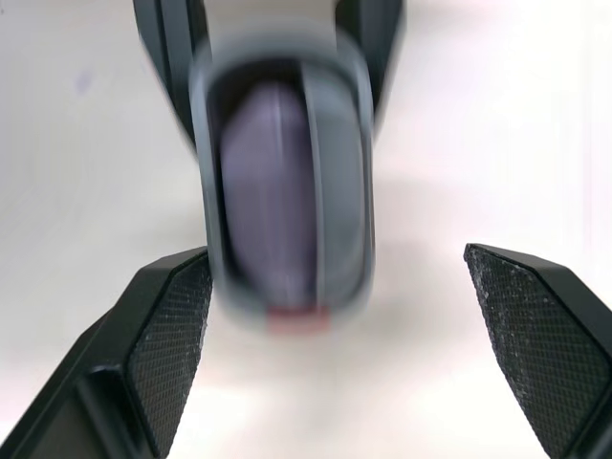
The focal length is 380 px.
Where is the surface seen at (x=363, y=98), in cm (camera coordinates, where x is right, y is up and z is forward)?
(1.4, 3.2, 9.0)

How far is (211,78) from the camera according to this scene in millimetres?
81

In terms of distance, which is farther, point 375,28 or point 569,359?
point 375,28

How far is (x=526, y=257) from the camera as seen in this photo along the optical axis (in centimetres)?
8.4

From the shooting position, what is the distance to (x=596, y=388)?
60mm

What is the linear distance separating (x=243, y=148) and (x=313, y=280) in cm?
3.1

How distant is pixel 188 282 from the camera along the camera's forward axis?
0.269ft

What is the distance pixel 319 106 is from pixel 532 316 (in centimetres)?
6.0

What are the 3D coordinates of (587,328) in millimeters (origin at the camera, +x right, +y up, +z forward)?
(46, -16, 61)

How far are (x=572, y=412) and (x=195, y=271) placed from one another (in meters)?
0.078

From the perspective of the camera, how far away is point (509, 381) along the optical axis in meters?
0.085

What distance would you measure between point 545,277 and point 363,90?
2.26 inches

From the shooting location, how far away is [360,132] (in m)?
0.086

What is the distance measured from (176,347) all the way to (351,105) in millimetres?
62

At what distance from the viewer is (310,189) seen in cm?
7.6

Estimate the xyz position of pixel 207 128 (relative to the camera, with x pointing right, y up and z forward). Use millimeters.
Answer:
(-23, 23, 85)

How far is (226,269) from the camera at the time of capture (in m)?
0.081

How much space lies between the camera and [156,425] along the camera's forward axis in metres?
0.063

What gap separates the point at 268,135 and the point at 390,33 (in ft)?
0.148
